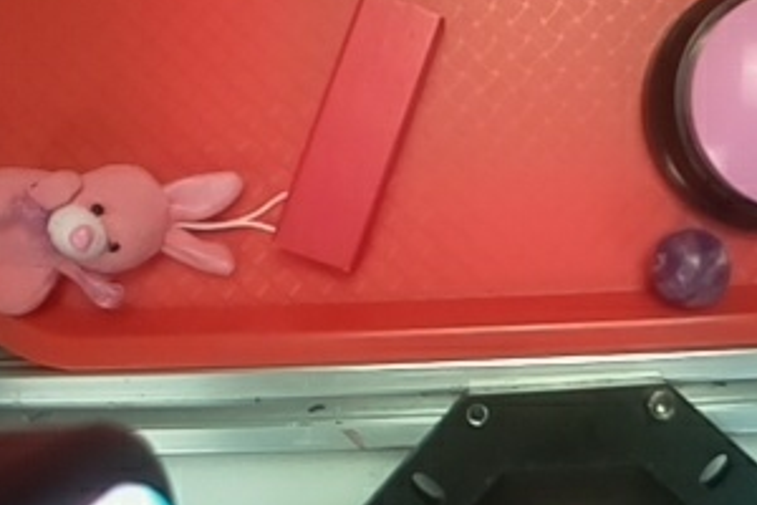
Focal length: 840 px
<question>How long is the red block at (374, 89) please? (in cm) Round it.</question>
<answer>9</answer>
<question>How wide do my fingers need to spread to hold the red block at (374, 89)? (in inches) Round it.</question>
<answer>1</answer>
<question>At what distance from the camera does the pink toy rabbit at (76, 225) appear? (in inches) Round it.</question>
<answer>10</answer>
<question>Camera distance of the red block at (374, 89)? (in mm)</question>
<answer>275</answer>
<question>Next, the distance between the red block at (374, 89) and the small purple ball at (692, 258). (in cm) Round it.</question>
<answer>12</answer>
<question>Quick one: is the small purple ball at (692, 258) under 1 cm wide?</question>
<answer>Nope</answer>
